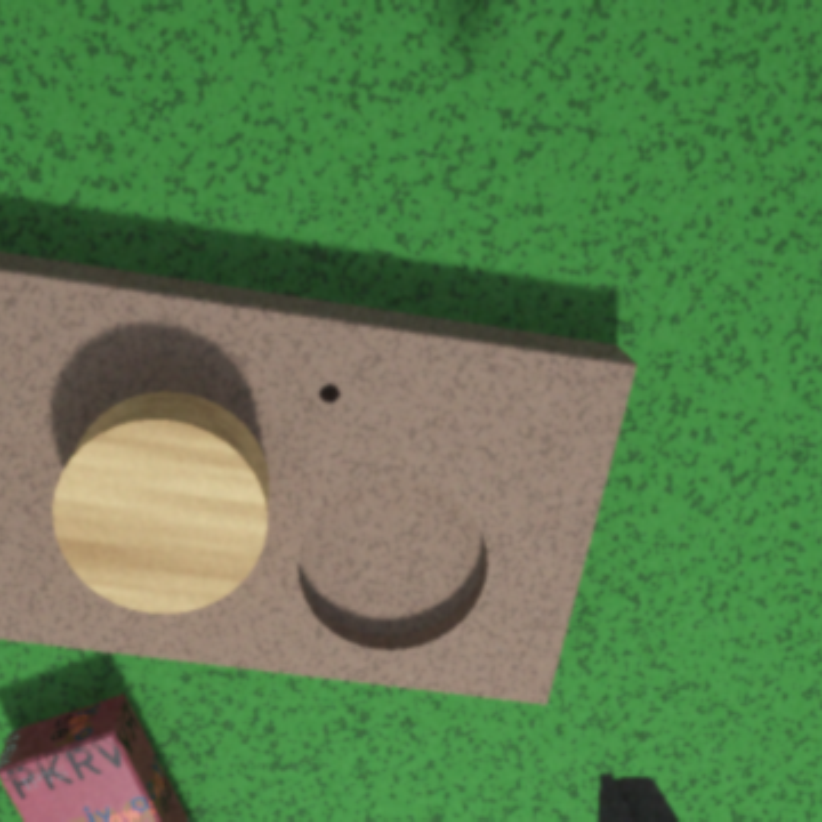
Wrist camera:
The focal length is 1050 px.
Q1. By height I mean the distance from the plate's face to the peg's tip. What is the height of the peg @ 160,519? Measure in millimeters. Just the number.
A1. 16

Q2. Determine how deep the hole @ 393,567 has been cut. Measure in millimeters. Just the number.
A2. 6

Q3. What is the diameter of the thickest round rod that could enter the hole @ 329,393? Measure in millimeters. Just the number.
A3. 4

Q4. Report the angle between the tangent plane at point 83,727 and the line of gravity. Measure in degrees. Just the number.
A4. 0

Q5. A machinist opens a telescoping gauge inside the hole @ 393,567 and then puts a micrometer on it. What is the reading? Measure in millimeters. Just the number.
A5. 40

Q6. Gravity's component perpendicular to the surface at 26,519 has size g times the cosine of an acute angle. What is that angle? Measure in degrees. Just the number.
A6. 0

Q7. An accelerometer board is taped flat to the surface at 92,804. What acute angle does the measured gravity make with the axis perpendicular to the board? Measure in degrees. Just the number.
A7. 0

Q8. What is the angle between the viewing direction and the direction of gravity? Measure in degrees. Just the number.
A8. 20

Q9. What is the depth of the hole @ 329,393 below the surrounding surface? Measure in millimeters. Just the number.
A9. 6

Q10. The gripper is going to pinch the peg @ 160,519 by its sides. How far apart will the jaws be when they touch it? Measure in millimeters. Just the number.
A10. 40

